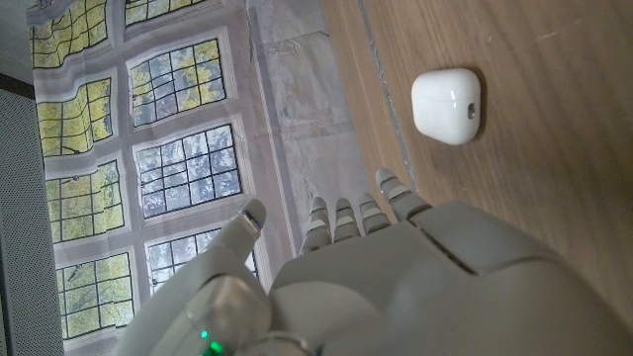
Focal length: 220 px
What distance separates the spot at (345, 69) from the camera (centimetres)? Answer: 47.7 centimetres
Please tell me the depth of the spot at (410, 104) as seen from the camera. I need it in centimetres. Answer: 22.5 centimetres
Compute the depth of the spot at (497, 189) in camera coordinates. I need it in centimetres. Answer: 14.1 centimetres
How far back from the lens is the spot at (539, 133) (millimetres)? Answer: 106 millimetres
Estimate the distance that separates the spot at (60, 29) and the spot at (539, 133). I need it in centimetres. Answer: 115.3 centimetres
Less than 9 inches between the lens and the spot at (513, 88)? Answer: yes
